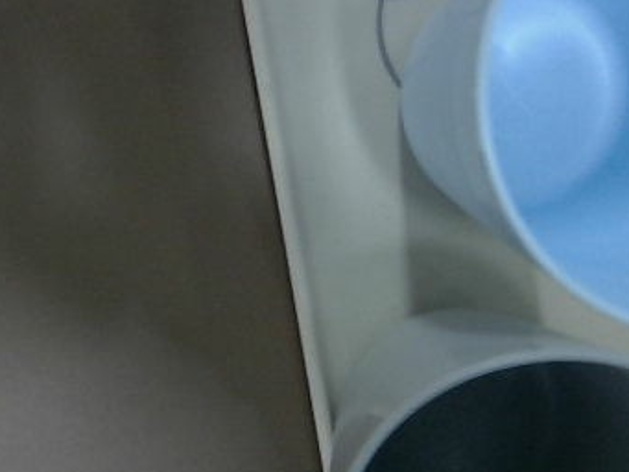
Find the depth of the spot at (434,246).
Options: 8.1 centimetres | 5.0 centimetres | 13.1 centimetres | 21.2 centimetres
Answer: 21.2 centimetres
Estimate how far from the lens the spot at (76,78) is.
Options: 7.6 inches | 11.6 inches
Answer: 7.6 inches
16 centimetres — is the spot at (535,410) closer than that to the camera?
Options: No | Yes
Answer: No
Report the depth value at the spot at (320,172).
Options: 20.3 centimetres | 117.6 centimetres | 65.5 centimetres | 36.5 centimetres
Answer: 20.3 centimetres
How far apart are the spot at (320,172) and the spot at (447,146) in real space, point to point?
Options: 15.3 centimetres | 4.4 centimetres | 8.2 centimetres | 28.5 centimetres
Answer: 4.4 centimetres
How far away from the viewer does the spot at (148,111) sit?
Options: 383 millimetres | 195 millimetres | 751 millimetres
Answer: 195 millimetres
